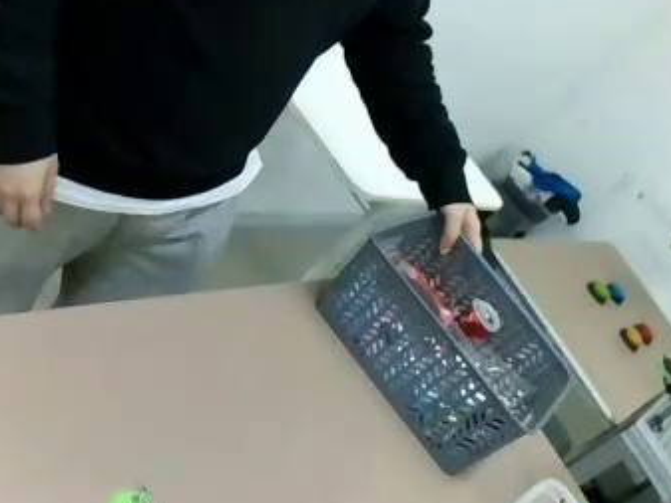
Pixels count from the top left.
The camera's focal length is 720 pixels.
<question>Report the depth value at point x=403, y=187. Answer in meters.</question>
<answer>1.262 meters.</answer>
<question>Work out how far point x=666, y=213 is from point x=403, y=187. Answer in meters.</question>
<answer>1.658 meters.</answer>
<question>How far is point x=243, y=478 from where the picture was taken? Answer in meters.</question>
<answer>0.644 meters.</answer>
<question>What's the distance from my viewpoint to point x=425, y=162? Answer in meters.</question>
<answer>0.942 meters.</answer>
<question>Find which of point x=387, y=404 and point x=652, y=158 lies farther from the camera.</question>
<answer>Point x=652, y=158.</answer>
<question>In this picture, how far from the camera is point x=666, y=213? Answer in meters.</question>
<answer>2.497 meters.</answer>
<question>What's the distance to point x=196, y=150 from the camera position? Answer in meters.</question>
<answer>0.785 meters.</answer>
